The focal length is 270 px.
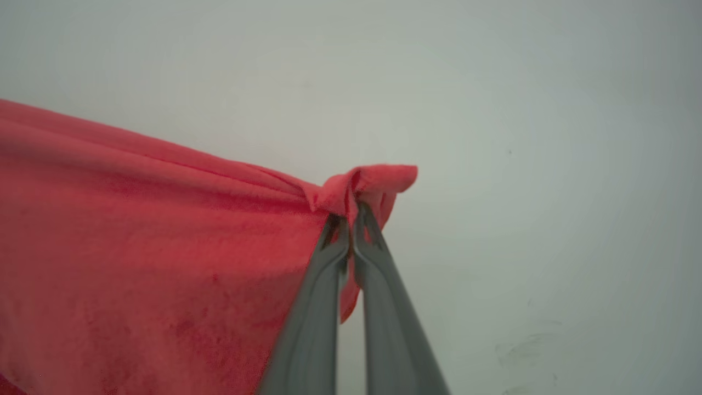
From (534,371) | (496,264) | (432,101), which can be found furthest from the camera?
(534,371)

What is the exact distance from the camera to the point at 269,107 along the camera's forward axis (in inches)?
11.20

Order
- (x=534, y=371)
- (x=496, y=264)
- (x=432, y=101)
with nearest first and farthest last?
(x=432, y=101)
(x=496, y=264)
(x=534, y=371)

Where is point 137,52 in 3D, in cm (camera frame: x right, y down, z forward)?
(-24.0, -16.1, 29.5)

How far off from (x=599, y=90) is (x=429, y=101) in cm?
18.3

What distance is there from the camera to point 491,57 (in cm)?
25.2

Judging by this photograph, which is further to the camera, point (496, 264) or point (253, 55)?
point (496, 264)

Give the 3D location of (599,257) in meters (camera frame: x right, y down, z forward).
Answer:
(0.315, 0.080, 0.324)

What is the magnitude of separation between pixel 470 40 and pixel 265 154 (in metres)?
0.231

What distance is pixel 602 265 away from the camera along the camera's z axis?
0.328m

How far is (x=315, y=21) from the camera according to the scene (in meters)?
0.250

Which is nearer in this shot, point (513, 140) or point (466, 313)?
point (513, 140)

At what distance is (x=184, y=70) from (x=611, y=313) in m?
0.630

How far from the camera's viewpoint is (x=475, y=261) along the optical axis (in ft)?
1.062

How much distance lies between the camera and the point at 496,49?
25.0cm

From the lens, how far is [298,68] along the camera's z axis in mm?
266

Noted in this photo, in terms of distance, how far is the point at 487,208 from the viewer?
0.300 meters

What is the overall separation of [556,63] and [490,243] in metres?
0.200

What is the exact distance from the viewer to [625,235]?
31.4cm

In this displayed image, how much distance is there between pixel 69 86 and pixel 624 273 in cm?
74.0

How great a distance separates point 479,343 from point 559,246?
0.171 meters

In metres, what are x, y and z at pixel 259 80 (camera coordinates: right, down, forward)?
(-0.094, -0.118, 0.279)
